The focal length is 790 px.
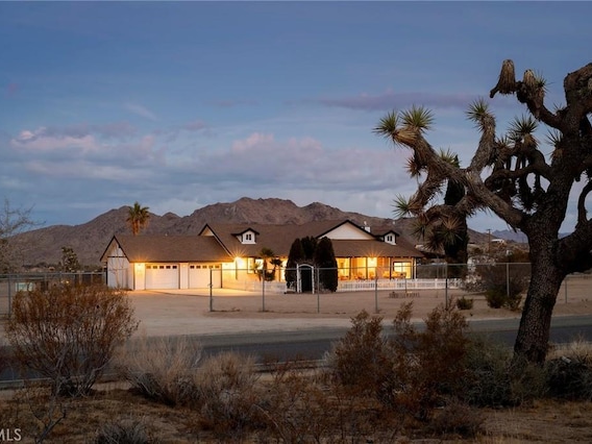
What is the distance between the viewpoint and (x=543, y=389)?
1296cm

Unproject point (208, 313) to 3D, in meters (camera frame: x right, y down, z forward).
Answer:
(-3.90, 4.08, 35.37)

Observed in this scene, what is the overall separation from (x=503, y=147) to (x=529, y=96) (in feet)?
4.24

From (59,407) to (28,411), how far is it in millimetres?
418

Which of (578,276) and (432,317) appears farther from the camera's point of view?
(578,276)

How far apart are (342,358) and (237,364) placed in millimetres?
2517

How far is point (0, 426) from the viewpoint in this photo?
9.63 m

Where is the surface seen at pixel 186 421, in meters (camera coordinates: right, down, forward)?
(-1.51, 2.74, 10.84)

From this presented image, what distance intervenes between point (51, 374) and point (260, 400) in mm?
3564

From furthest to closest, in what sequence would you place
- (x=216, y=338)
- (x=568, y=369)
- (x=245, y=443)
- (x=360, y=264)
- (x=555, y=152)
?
(x=360, y=264) → (x=216, y=338) → (x=555, y=152) → (x=568, y=369) → (x=245, y=443)

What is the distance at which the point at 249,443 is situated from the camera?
930 cm

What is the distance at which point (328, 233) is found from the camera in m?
65.1

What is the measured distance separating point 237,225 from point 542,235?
184 ft

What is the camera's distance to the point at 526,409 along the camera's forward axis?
12141mm

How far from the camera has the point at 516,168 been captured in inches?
630

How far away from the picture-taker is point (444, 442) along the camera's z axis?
965 cm

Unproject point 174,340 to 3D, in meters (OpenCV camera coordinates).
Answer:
(-3.30, 3.21, 21.44)

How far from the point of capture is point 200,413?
428 inches

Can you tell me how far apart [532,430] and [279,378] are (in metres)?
3.42

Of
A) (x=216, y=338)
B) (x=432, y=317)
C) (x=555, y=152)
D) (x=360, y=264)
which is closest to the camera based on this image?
(x=432, y=317)

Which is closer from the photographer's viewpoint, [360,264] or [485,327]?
[485,327]

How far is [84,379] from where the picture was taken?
12133 mm

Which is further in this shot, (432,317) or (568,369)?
(568,369)
